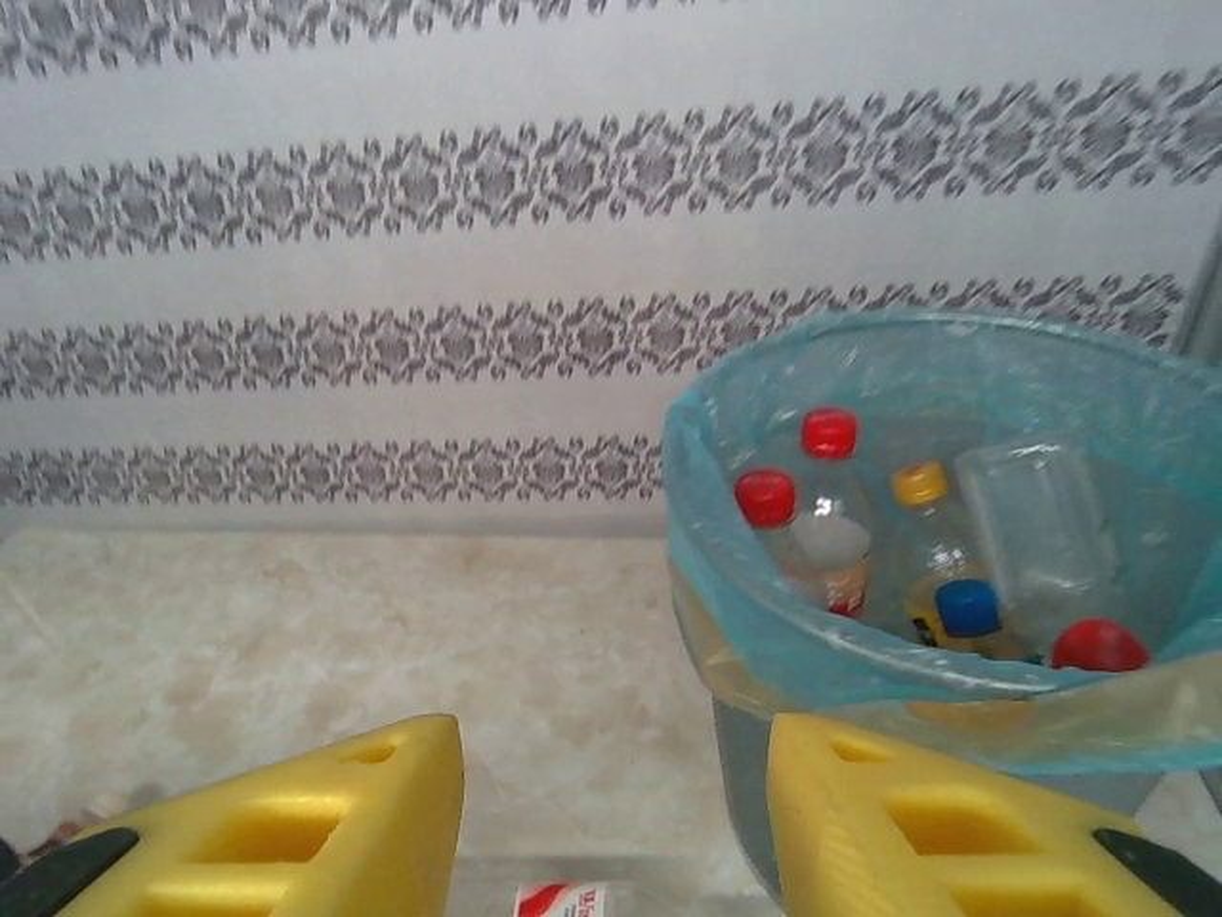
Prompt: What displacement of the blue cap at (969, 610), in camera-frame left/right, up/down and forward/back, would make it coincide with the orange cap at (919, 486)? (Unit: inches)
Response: left: 0.3 / up: 2.6 / forward: 1.8

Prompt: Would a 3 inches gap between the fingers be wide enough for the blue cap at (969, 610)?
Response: Yes.

